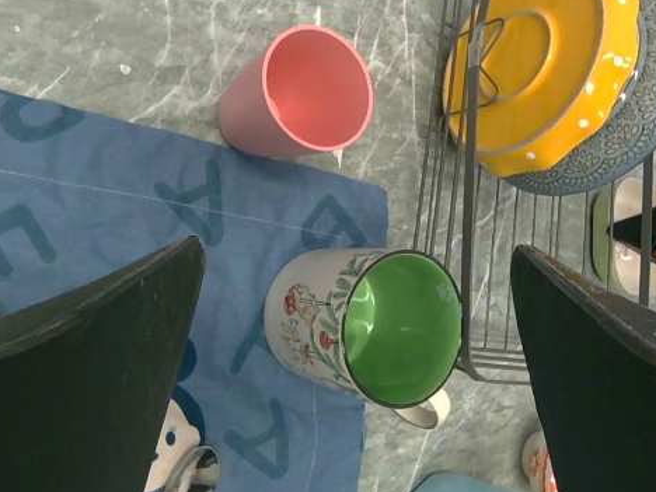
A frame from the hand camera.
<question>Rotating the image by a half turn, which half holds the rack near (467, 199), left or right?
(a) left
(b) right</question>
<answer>(a) left</answer>
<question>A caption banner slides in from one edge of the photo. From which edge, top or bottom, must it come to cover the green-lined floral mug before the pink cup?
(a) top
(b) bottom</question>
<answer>(b) bottom</answer>
